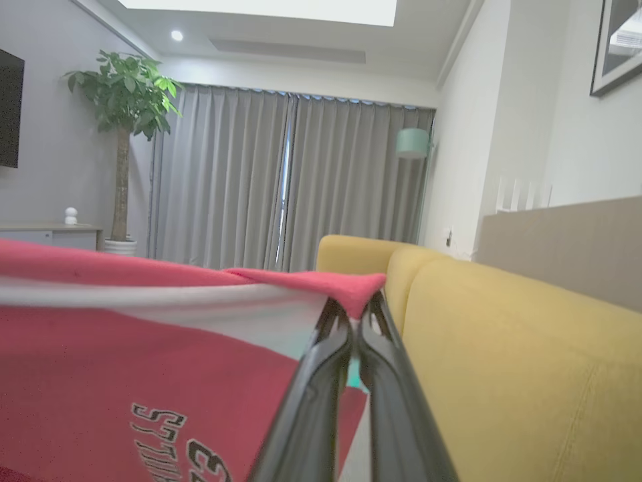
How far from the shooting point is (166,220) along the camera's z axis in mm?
3855

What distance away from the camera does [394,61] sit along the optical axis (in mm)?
3269

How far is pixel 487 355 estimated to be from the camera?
19.21 inches

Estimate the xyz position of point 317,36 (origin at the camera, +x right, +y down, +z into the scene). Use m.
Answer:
(-0.026, -1.808, 3.052)

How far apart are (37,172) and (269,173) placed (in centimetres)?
192.1

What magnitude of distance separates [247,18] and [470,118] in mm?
2122

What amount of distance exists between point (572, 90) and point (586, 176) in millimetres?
470

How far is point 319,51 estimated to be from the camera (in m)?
3.31

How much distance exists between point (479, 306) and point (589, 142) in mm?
1063

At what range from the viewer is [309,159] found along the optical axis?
366.1 cm

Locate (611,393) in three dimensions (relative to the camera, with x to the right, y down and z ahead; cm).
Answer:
(29.6, 15.4, 29.1)

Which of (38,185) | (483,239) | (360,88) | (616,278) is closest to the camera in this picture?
(616,278)

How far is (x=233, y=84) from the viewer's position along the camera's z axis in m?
3.74

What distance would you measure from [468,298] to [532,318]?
246 mm

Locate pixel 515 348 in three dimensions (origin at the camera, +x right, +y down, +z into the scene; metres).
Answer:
(0.271, 0.149, 0.425)

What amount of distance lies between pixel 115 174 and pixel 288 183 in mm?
1642

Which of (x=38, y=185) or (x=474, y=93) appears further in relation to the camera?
(x=38, y=185)

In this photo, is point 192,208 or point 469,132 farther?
point 192,208

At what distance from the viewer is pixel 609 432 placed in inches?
11.01

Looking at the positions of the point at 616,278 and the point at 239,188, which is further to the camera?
the point at 239,188

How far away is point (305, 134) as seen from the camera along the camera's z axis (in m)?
3.67

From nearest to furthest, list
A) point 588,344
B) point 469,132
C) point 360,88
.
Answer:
point 588,344 < point 469,132 < point 360,88

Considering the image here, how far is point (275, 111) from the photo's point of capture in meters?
3.71
